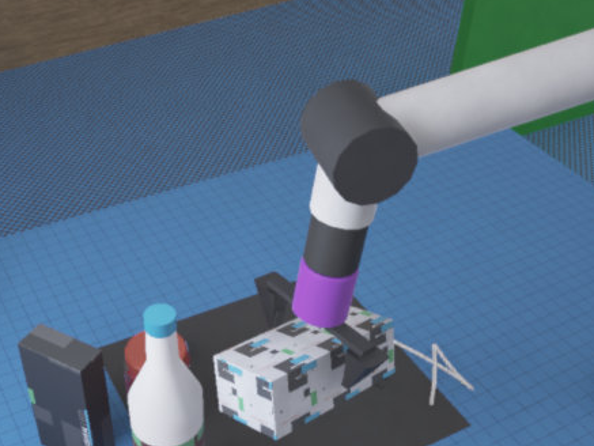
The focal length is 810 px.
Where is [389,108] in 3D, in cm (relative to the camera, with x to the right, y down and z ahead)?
(7.7, -9.5, 67.7)

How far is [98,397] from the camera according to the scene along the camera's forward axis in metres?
0.906

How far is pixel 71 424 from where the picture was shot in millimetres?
924

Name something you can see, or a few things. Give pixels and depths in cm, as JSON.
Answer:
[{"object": "box", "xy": [68, 396], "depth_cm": 89.1}, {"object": "bottle", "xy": [167, 427], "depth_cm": 79.6}]

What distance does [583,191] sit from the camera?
4.939 ft

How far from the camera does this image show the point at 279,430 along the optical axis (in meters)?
0.747

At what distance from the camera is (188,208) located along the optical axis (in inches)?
54.92

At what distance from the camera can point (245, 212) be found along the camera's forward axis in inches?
54.91

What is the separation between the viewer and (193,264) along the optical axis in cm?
127.8

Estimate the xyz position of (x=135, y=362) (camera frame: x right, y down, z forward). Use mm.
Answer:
(-187, 161, 925)

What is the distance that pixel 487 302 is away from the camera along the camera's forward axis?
1244 mm
